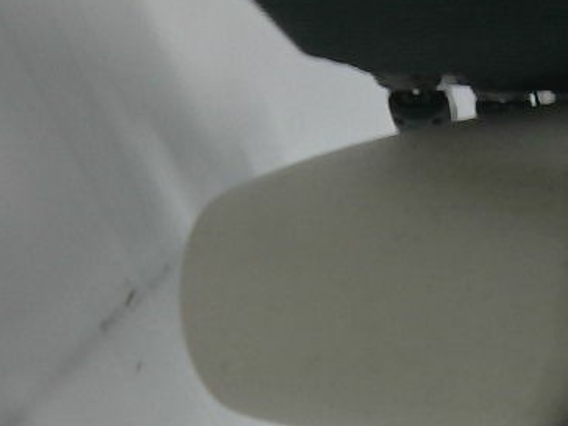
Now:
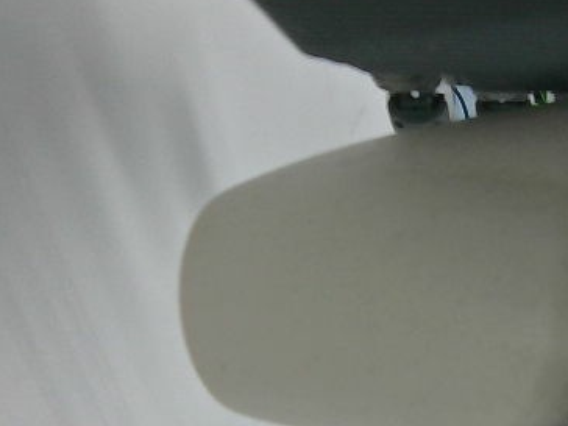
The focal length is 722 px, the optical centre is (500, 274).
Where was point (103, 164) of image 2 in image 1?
out of view
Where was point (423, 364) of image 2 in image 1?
moved
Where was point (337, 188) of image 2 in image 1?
moved
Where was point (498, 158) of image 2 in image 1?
moved
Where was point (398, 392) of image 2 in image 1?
moved
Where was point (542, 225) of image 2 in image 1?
moved
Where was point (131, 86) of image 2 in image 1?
out of view
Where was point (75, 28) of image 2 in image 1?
out of view
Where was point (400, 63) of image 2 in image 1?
on the gripper
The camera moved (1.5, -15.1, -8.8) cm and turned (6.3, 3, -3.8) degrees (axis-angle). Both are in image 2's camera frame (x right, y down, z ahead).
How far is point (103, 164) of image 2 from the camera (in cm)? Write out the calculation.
Match in image 1: out of view, so can't triangulate
Depth by eye ~ 27.2 cm
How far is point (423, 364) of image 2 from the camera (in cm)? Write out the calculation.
Match in image 1: it moved, so can't triangulate
Depth by eye ~ 11.7 cm
